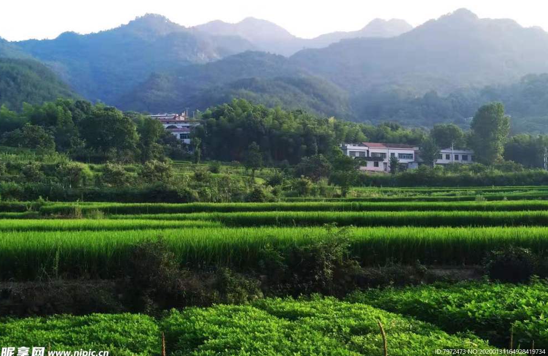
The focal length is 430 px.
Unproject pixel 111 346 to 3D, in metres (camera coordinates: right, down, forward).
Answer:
(-1.86, 1.93, 4.93)

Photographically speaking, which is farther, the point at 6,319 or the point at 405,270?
the point at 405,270

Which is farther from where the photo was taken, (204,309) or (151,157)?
(151,157)

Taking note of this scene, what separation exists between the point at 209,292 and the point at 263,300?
0.99 m

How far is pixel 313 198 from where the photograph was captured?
2535cm

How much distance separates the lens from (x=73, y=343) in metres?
5.07

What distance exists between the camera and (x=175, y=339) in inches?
221

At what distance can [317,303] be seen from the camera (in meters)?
6.98

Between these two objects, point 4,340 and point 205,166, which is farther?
point 205,166

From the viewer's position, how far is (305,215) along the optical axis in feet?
50.0

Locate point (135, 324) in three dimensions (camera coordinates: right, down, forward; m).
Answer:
(-1.85, 1.95, 5.75)

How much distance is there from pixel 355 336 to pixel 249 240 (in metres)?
4.69

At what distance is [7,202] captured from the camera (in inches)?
778

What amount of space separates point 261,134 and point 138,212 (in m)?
40.4

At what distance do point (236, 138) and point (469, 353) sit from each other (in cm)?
5531

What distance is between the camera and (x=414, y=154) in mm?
63578

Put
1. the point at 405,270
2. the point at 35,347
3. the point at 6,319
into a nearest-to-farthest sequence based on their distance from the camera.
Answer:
the point at 35,347
the point at 6,319
the point at 405,270

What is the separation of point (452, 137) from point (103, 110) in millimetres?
51247

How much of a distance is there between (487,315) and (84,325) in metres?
5.52

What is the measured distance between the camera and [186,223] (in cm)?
1341

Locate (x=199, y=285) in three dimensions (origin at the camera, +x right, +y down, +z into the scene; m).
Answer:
(-1.33, 1.91, 7.70)

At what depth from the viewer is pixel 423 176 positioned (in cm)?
4142

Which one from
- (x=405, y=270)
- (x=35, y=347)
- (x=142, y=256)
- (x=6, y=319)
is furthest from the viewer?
(x=405, y=270)
